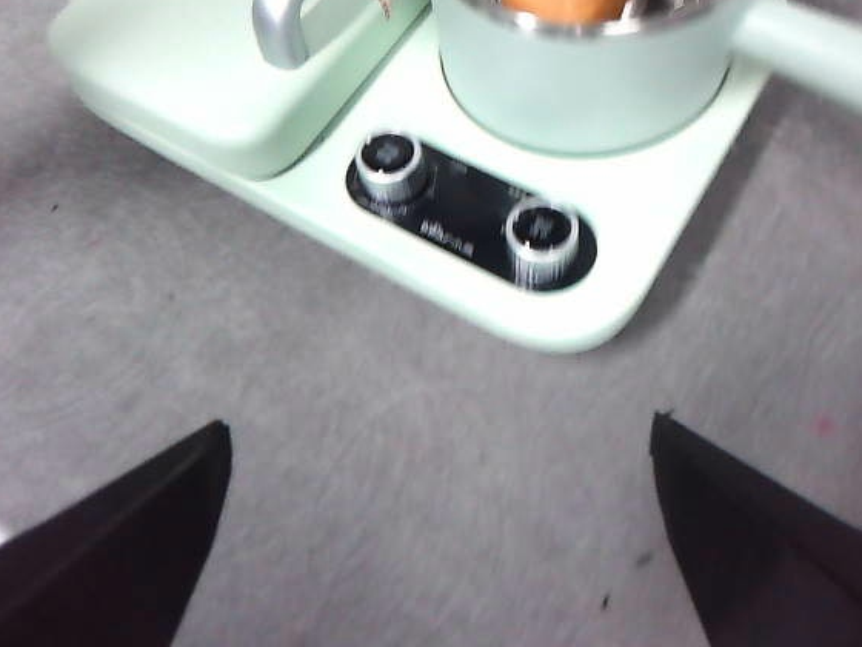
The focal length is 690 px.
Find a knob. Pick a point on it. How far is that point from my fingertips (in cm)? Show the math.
Where the fingertips would meet: at (445, 442), depth ≈ 12.3 cm
Knob: at (542, 230), depth ≈ 31.4 cm
Forward = object depth - fingertip depth = 31.4 - 12.3 = 19.1 cm
Right of the fingertips ≈ 4.5 cm
Down from the fingertips ≈ -5.0 cm
Distance = sqrt(forward^2 + right^2 + down^2) = sqrt(19.1^2 + 4.5^2 + (-5.0)^2) = 20.2 cm
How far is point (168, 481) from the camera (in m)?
0.098
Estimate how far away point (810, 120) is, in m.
0.409
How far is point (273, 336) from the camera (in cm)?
38.4
